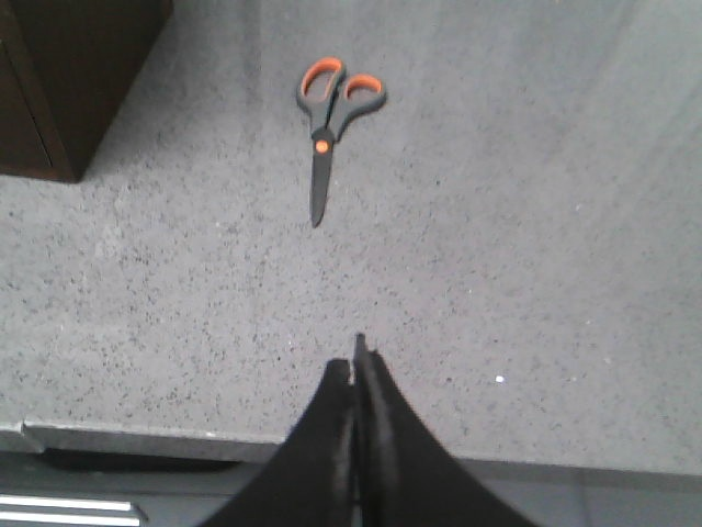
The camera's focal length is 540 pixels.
depth of the spot at x=140, y=253	36 cm
distance camera to the spot at x=207, y=170	41 cm
the spot at x=350, y=81 camera distance	49 cm
